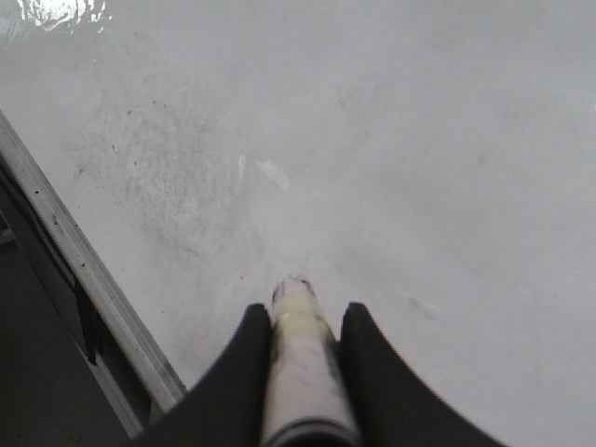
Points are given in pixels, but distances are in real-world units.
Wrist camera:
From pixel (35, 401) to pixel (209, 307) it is 98.4cm.
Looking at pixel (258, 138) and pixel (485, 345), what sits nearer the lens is pixel (485, 345).
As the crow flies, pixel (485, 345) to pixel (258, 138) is 16.7cm.
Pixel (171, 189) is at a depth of 29.7cm.
